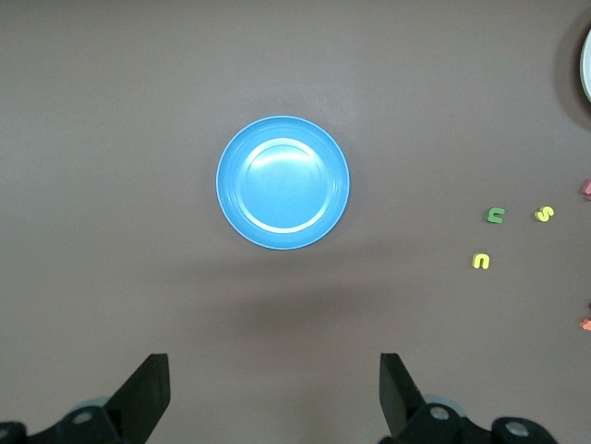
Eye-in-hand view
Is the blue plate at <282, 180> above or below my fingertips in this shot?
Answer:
above
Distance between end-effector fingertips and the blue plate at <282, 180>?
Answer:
around 40.4 cm
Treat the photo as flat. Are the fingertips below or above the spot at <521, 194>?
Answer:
below
